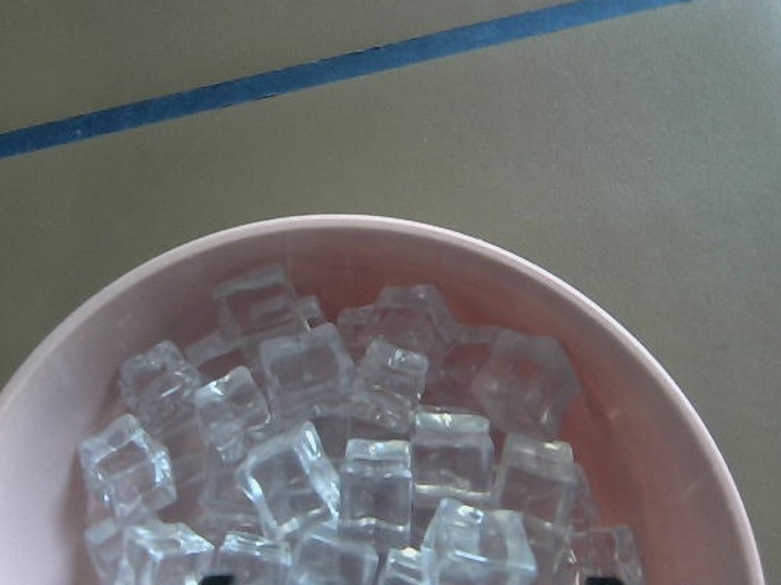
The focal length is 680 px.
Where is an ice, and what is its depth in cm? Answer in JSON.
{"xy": [128, 468], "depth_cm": 20.6}
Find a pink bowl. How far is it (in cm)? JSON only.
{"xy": [13, 515], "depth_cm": 18.8}
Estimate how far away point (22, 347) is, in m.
0.270
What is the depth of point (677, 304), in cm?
26.1
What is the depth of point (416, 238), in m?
0.170
